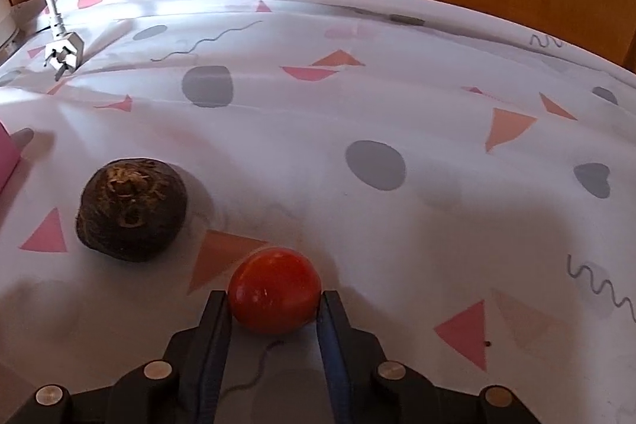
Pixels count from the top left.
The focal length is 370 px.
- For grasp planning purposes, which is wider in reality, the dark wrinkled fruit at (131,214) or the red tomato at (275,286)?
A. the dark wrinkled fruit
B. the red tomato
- A
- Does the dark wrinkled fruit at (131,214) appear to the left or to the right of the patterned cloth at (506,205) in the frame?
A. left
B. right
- A
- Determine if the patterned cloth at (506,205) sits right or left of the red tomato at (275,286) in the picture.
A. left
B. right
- B
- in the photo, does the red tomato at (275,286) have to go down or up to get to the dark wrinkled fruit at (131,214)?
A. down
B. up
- B
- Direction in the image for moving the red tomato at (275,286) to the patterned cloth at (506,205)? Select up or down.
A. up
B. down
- A
